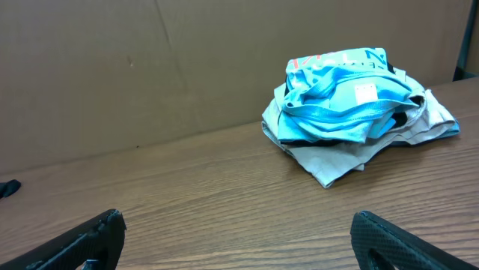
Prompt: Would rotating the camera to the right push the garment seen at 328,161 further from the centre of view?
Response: No

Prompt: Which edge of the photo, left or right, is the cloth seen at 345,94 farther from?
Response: Left

